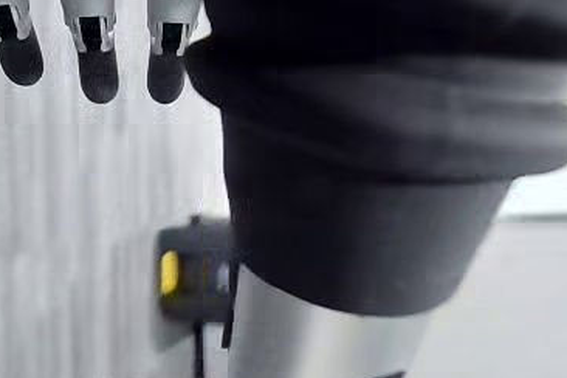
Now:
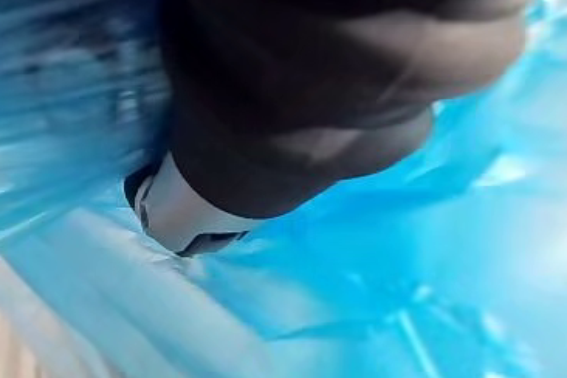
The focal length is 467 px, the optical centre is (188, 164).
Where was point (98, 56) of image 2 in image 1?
out of view
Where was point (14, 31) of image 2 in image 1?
out of view
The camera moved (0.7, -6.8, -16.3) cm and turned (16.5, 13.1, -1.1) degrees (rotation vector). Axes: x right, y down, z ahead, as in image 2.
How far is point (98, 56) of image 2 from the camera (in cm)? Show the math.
Same point in image 1: out of view, so can't triangulate
Estimated depth ≈ 8.8 cm
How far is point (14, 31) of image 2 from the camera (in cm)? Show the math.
Same point in image 1: out of view, so can't triangulate
Estimated depth ≈ 8.3 cm
